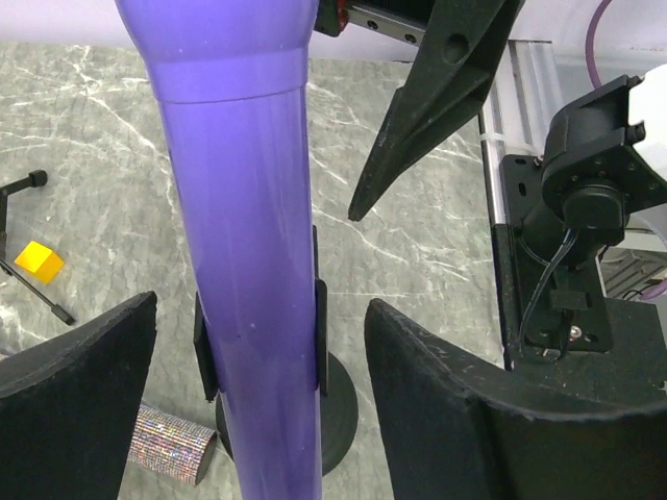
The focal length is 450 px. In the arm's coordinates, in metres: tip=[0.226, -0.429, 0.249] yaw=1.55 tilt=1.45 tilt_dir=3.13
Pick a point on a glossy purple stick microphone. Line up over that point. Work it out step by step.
Glossy purple stick microphone: pixel (222, 49)
Going straight down, the gripper lands at: (259, 305)
Gap right in the picture: about 0.000 m
Gap up in the picture: about 0.015 m
Picture right, in the arm's axes = (cos(yaw), sin(yaw)) = (cos(1.55), sin(1.55)) = (0.021, 1.000)
Picture up, in the arm's axes = (-sin(yaw), cos(yaw)) = (-1.000, 0.021)
Move = gap right * picture right + gap up * picture up = 0.000 * (0.021, 1.000) + 0.015 * (-1.000, 0.021) = (-0.015, 0.000) m
New position = tip + move = (0.226, -0.429) + (-0.015, 0.000) = (0.211, -0.429) m
Length of the move = sqrt((-0.015)^2 + 0.000^2) = 0.015 m
Lined up before the move (within 0.02 m)? 0.015 < 0.02, so yes
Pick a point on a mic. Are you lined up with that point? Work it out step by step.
Mic: pixel (173, 443)
Going straight down, the gripper lands at: (259, 305)
Gap right in the picture: about -0.078 m
Gap up in the picture: about -0.012 m
Picture right, in the arm's axes = (cos(yaw), sin(yaw)) = (cos(1.55), sin(1.55)) = (0.021, 1.000)
Picture up, in the arm's axes = (-sin(yaw), cos(yaw)) = (-1.000, 0.021)
Move = gap right * picture right + gap up * picture up = -0.078 * (0.021, 1.000) + (-0.012) * (-1.000, 0.021) = (0.010, -0.078) m
New position = tip + move = (0.226, -0.429) + (0.010, -0.078) = (0.236, -0.507) m
Length of the move = sqrt(0.010^2 + (-0.078)^2) = 0.079 m
Lined up (within 0.02 m)? 0.079 >= 0.02, so no
